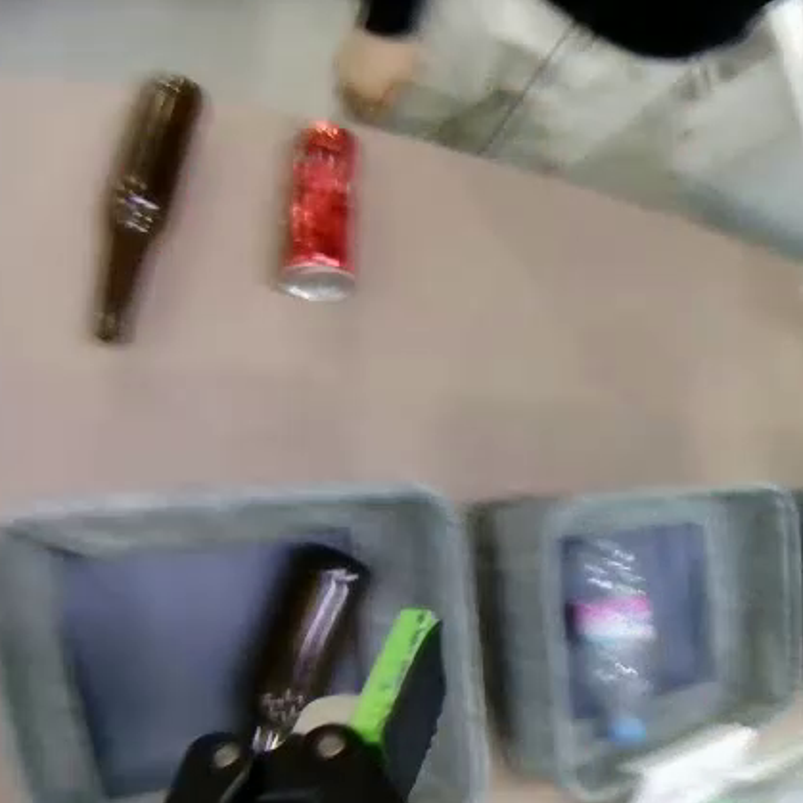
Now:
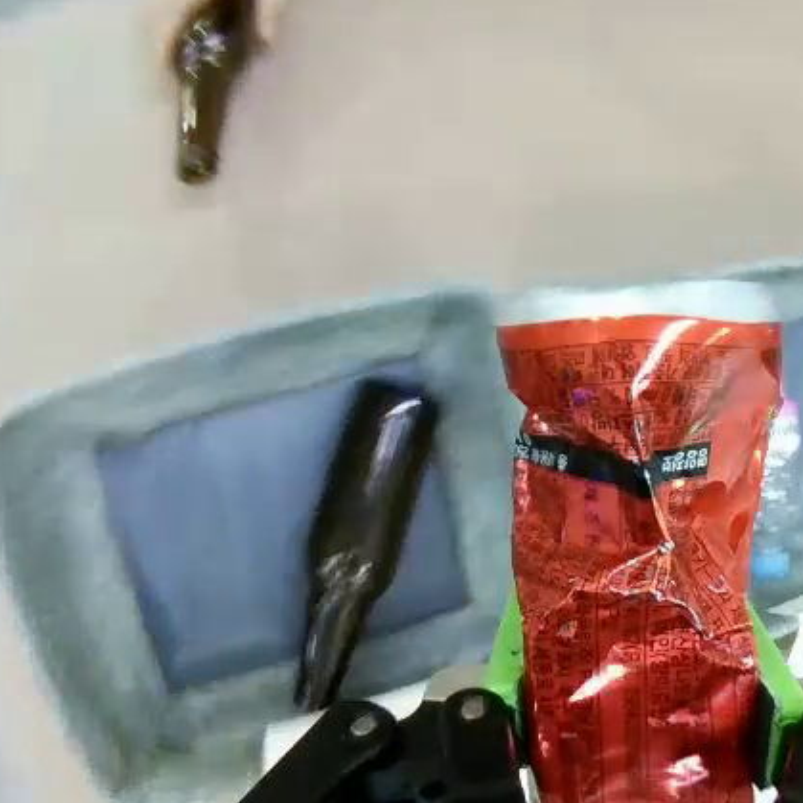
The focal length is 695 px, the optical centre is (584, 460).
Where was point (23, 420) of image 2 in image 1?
[27, 531]
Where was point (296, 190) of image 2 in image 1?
[263, 358]
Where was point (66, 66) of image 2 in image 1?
[69, 161]
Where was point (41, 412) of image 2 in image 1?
[41, 521]
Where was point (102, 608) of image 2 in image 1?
[43, 710]
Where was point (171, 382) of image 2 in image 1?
[160, 519]
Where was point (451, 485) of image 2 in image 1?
[366, 643]
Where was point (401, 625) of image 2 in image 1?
hidden
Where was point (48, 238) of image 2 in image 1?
[27, 335]
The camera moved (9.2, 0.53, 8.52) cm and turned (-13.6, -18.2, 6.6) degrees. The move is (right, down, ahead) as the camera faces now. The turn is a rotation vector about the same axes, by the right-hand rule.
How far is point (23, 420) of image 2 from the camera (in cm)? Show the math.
Same point in image 1: (27, 531)
Lens distortion: too large to triangulate
Estimated depth ≈ 26.3 cm
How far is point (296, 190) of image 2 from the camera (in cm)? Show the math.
Same point in image 1: (263, 358)
Lens distortion: too large to triangulate
Estimated depth ≈ 39.8 cm
